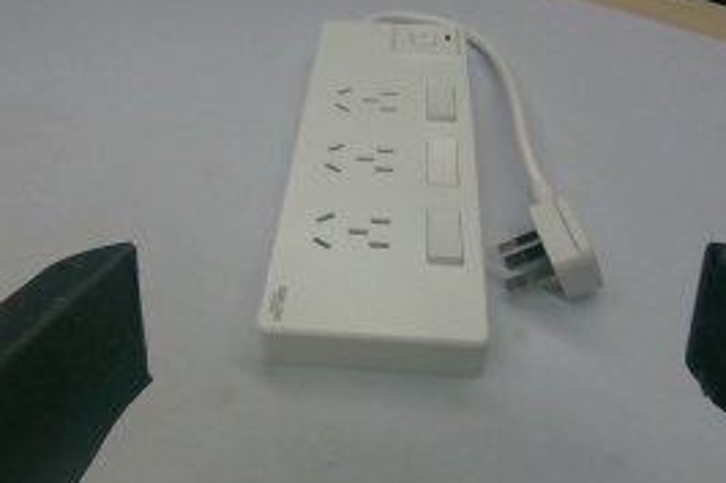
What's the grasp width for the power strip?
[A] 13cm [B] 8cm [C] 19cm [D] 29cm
B
